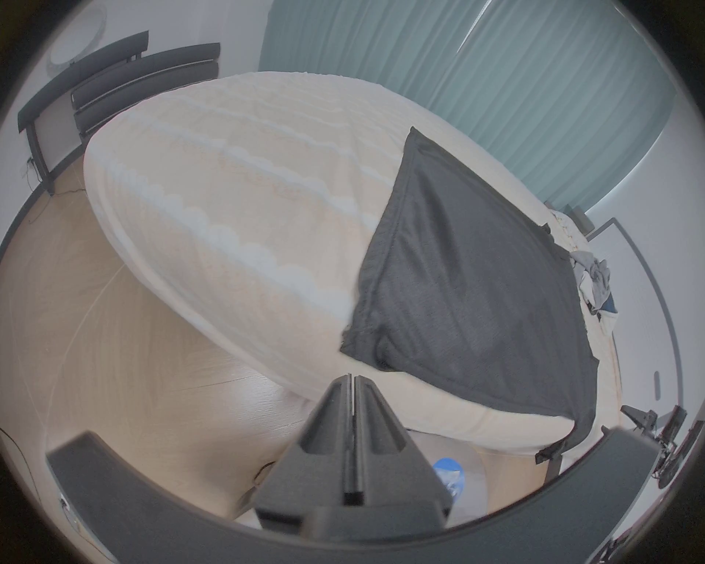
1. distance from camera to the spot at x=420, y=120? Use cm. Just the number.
50.0
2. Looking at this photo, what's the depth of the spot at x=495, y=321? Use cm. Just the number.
14.1
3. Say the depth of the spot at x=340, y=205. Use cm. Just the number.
14.7
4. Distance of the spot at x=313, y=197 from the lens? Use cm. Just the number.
14.1
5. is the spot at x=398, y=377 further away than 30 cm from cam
No.
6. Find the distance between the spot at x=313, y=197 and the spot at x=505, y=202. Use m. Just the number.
0.415
